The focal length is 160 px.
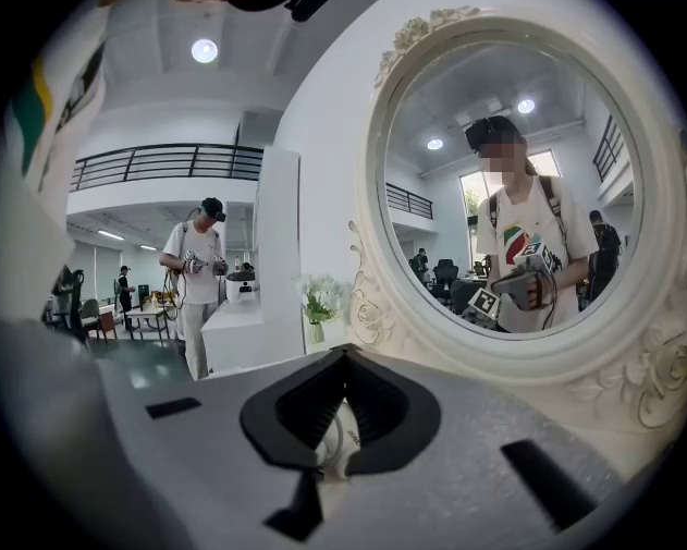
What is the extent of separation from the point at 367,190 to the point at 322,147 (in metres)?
0.497

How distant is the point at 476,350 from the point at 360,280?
0.277 metres

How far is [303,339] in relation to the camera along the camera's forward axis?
1038 mm

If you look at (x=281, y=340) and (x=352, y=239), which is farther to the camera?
(x=281, y=340)

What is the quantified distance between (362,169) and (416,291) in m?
0.302

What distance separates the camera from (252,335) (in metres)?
0.878

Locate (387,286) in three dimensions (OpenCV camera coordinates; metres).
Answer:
(0.085, 0.024, 0.314)

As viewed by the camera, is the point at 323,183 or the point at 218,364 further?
the point at 218,364

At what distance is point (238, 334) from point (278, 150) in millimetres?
1222

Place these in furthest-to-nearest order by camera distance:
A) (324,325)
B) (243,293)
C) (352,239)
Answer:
(243,293)
(324,325)
(352,239)

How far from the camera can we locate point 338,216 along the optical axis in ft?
1.661

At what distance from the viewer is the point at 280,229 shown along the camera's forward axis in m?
0.965

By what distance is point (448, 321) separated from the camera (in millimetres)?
234

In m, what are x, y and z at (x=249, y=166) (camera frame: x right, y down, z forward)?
(-1.973, -2.266, 2.777)

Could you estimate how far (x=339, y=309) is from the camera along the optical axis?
18.36 inches

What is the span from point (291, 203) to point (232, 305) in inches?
42.50

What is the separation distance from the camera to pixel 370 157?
1.104 ft

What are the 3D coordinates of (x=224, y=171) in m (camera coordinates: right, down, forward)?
(-2.402, -2.063, 2.541)

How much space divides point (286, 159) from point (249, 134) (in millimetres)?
3539

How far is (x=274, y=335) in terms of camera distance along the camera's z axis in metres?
0.948

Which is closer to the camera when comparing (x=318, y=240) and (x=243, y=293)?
(x=318, y=240)

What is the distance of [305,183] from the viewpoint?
2.878 ft

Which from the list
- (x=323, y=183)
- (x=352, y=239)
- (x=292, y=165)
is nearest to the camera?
(x=352, y=239)
